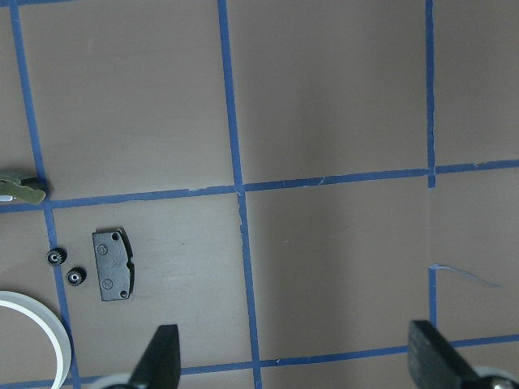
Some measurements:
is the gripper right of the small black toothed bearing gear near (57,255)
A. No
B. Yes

B

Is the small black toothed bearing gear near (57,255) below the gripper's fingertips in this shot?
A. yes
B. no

B

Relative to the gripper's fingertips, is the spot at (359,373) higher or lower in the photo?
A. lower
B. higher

A

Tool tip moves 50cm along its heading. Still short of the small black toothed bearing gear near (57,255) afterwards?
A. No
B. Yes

A

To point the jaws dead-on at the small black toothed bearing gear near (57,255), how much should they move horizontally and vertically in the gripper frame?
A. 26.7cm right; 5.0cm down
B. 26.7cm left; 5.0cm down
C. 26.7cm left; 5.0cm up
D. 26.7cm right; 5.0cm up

B

